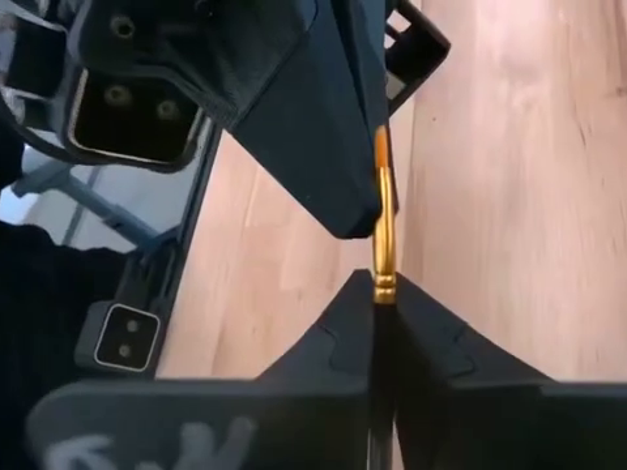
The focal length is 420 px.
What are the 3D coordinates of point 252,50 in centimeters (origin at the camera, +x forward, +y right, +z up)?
(9.3, -1.3, 4.0)

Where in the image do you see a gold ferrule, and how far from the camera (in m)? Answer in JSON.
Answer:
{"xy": [382, 248], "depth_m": 0.089}

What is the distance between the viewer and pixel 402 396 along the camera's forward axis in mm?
80

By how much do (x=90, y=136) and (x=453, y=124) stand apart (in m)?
0.227

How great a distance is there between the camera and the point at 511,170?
0.831 feet

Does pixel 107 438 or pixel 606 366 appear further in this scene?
pixel 606 366

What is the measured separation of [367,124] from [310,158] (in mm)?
14

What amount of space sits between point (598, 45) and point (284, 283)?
262mm

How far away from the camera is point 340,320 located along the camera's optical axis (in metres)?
0.076

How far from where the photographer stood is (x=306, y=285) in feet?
0.978

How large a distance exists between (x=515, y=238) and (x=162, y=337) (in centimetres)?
27.1

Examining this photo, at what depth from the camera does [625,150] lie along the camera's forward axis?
0.733ft

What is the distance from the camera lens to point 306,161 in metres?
0.090

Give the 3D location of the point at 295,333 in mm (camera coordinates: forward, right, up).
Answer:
(287, -11, -67)

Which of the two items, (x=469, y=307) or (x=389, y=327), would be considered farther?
(x=469, y=307)

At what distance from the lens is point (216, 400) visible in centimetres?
3.5

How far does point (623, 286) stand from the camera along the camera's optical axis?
19.9cm

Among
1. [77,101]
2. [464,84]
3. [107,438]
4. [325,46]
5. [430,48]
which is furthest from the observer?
[464,84]
